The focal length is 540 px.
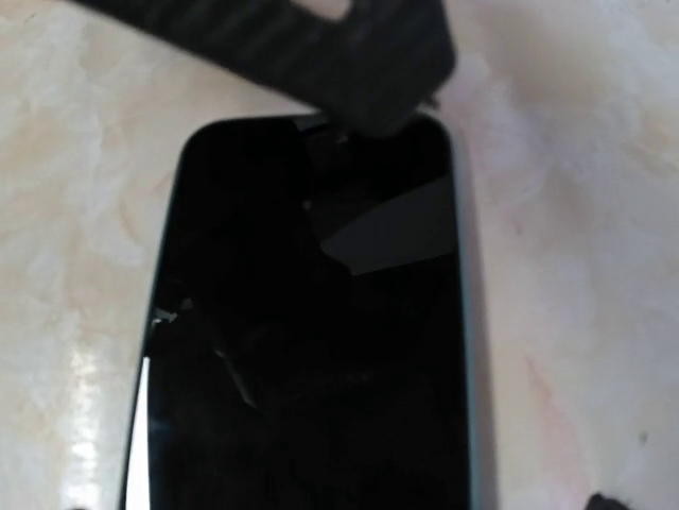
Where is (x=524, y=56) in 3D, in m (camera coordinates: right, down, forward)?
(0.060, -0.062, 0.159)

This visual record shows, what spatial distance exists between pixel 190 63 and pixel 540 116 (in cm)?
10.9

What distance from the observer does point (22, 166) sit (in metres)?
0.15

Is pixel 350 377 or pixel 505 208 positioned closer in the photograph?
pixel 350 377

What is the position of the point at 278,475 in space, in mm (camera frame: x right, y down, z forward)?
(-11, 43, 101)

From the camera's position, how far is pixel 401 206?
125mm

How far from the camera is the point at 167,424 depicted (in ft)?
0.36

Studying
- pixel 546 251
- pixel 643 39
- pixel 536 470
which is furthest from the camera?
pixel 643 39

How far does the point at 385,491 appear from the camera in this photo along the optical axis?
9.8 centimetres

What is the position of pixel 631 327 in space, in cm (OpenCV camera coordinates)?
(7.0, 1.7, 11.7)

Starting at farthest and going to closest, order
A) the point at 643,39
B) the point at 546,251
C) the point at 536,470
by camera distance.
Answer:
the point at 643,39 > the point at 546,251 > the point at 536,470

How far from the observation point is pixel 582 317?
120 mm

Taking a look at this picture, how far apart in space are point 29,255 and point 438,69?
122 mm

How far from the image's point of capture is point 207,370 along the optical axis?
112mm

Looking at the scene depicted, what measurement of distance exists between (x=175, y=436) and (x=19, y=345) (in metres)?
0.05

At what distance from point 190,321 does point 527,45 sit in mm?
132

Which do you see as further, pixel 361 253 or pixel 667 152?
pixel 667 152

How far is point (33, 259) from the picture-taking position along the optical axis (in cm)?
13.5

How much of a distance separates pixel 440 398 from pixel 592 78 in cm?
11.3

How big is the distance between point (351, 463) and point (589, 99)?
124 millimetres

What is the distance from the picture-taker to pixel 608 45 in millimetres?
160

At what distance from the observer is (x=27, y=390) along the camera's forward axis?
119mm

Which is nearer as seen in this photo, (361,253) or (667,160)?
(361,253)
